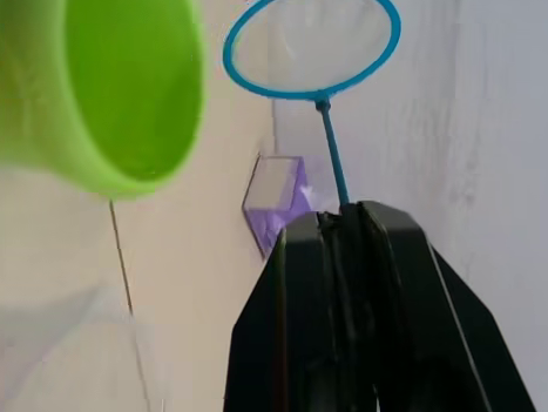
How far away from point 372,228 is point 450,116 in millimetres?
640

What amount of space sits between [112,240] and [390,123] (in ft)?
1.556

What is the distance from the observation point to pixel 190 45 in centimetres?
23.0

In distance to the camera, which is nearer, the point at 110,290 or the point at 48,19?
the point at 48,19

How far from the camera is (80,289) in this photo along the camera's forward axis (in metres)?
0.303

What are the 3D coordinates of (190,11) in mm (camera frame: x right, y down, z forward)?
(-38, -90, 220)

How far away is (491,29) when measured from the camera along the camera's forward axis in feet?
1.991

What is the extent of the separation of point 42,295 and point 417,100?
555 mm

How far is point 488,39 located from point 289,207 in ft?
1.149

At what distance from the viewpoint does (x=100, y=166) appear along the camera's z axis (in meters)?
0.176

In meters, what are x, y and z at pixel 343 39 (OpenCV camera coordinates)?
(0.028, -0.066, 0.184)

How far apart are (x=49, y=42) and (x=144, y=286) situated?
0.815 ft

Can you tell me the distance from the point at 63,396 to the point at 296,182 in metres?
0.405

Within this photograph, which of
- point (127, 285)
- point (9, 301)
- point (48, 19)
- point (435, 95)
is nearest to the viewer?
point (48, 19)

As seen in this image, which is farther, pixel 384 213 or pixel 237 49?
pixel 237 49

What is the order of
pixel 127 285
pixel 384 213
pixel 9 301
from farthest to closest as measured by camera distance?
pixel 127 285, pixel 9 301, pixel 384 213

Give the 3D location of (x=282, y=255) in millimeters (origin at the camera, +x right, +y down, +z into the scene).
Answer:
(1, 8, 71)

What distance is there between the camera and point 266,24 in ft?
0.657

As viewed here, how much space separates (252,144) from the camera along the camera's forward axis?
0.627 metres

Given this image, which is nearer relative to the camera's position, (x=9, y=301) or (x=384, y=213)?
(x=384, y=213)

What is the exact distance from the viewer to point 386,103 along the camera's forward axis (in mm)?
676

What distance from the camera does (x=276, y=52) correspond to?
19.2 cm

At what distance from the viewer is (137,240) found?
36.3 centimetres
